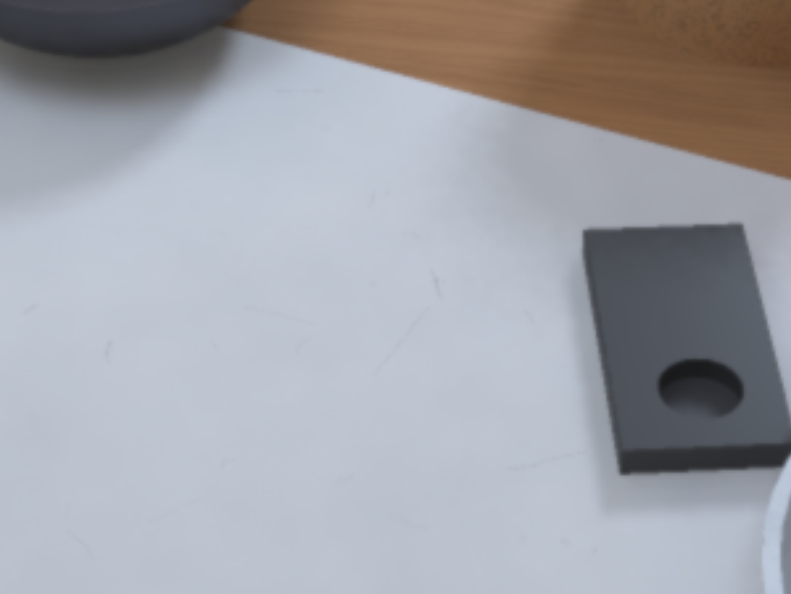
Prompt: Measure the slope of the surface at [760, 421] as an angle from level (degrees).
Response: 0 deg.

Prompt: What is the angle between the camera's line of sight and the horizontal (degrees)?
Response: 42 deg.

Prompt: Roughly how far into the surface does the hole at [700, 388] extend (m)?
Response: 0.008 m.

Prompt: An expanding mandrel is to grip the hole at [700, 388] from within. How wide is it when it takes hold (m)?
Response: 0.025 m.

